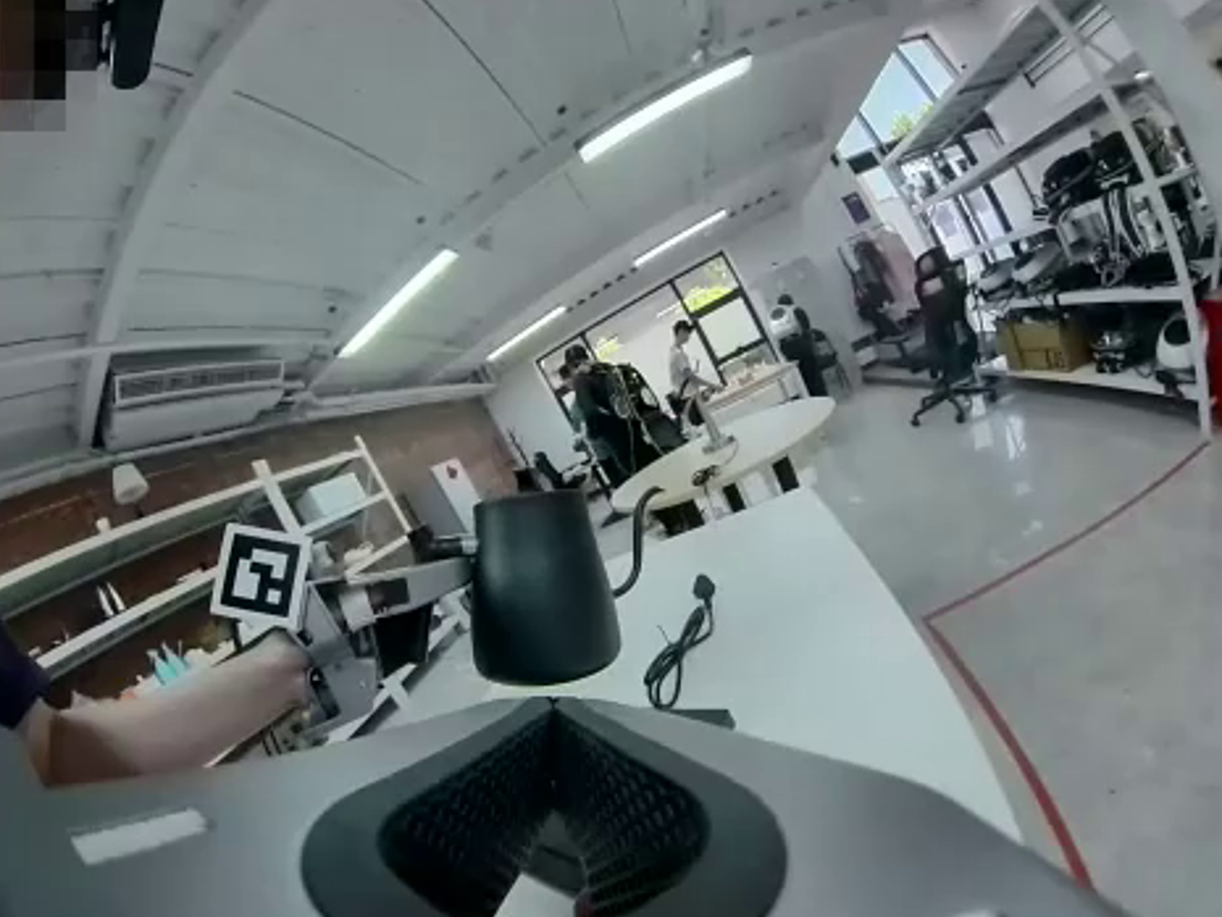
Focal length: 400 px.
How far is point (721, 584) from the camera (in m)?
0.589
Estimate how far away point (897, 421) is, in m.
2.648
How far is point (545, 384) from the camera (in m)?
5.484
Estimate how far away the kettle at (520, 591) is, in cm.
32.4
